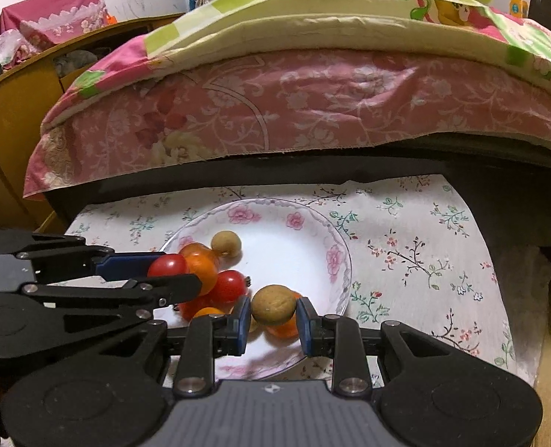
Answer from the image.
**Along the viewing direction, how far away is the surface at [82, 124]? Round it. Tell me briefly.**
Roughly 33 centimeters.

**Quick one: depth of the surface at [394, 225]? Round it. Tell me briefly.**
Roughly 26 centimeters from the viewpoint.

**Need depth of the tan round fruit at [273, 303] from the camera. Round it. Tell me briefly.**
The depth is 13 centimeters.

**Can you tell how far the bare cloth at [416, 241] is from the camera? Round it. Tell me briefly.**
Looks like 24 centimeters.

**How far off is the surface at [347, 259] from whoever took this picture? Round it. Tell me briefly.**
It's roughly 21 centimeters from the lens.

